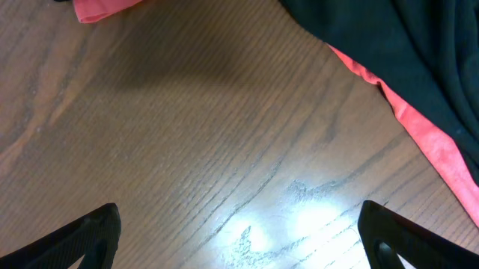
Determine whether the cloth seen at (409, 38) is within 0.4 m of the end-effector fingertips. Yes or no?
Yes
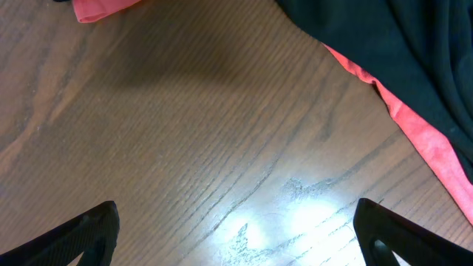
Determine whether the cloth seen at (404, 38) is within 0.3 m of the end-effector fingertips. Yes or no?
Yes
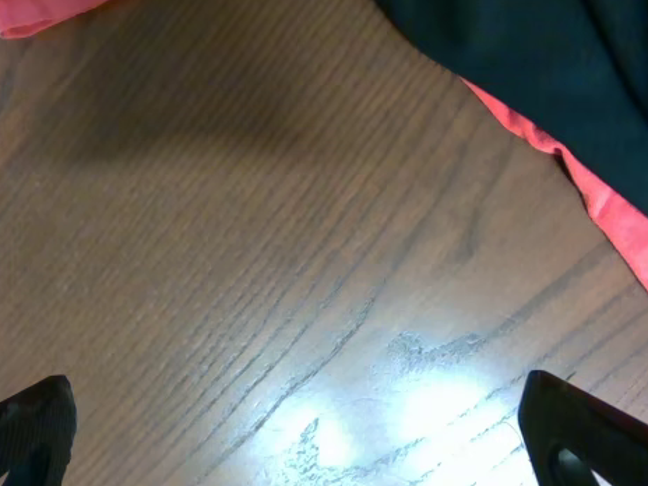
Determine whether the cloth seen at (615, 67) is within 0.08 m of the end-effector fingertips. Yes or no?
No
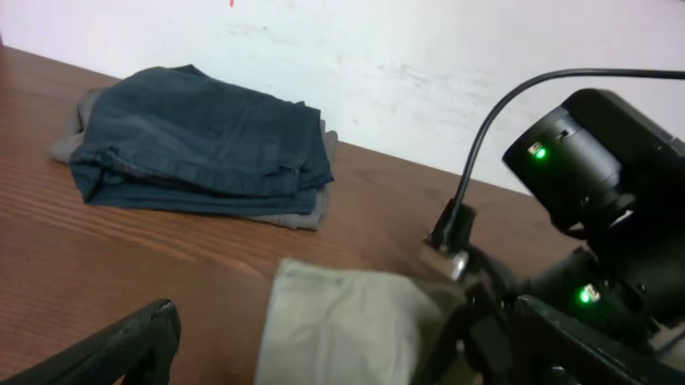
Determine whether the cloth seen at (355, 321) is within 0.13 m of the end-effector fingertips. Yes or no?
No
